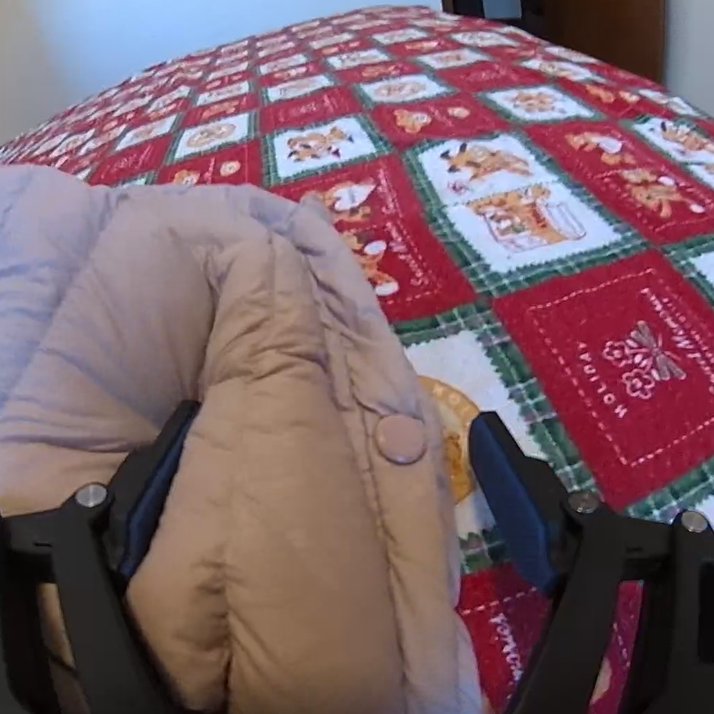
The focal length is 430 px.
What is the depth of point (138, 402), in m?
0.111
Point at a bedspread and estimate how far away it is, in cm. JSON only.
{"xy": [662, 358], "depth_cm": 12.1}
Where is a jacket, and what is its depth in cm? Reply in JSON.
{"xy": [88, 358], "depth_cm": 10.7}
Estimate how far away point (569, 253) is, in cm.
16.9
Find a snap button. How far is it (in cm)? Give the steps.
Location: (400, 439)
Edges: (373, 440), (425, 440)
Size in pixels = 425 − 373 = 52 px
True size ≈ 1.3 cm
Distance from the camera = focal length × true size / size in pixels = 430 × 1.3 / 52 = 10.8 cm
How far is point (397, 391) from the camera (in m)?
0.114
